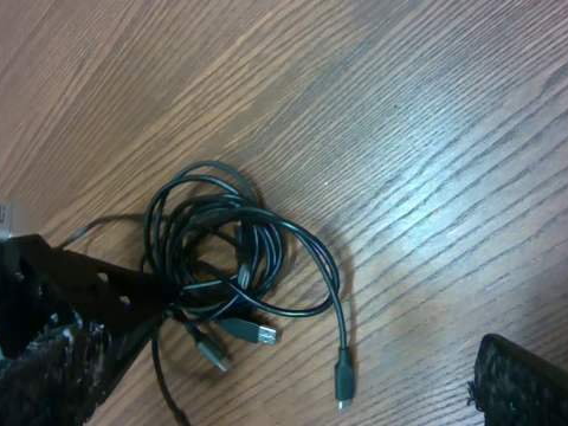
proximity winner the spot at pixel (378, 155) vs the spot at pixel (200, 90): spot at pixel (378, 155)
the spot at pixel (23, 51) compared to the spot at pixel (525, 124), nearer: spot at pixel (525, 124)
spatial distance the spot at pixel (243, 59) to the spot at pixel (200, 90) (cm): 4.5
